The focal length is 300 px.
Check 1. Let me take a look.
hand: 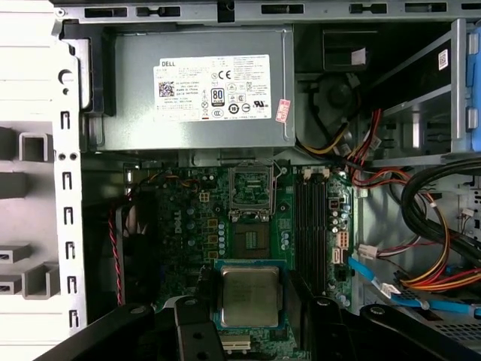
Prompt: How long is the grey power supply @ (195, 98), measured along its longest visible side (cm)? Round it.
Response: Estimated 12 cm.

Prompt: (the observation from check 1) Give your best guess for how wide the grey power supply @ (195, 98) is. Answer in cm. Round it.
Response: It's about 8 cm across.

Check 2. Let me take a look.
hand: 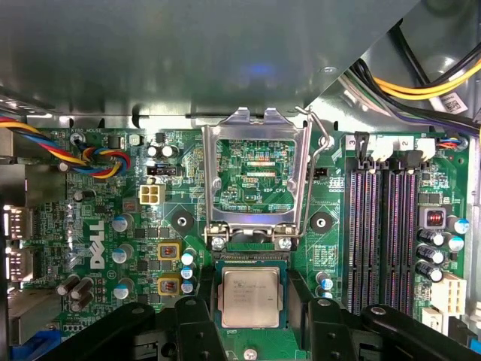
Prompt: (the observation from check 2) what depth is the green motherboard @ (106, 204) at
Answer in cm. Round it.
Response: Its depth is about 16 cm.

